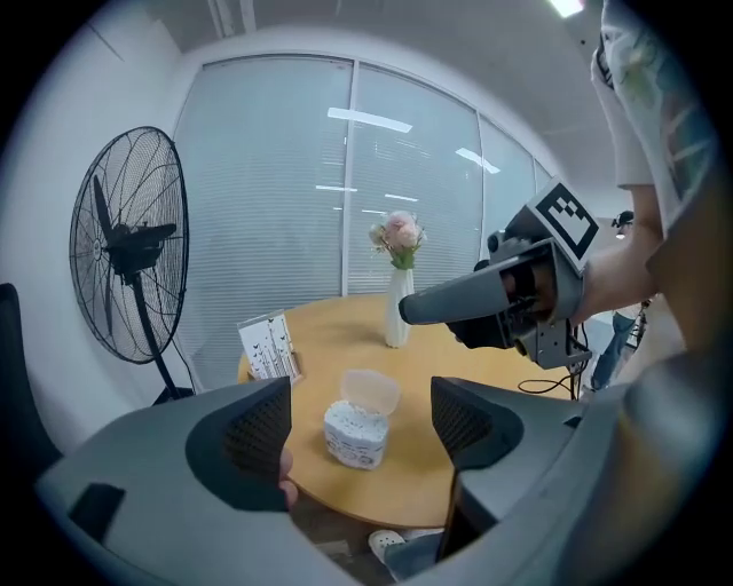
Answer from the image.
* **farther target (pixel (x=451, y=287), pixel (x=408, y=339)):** Pixel (x=408, y=339)
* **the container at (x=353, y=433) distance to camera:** 147 mm
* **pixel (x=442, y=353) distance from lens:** 424 mm
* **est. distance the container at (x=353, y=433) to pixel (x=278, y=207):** 984 mm
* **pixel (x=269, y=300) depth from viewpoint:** 886 mm
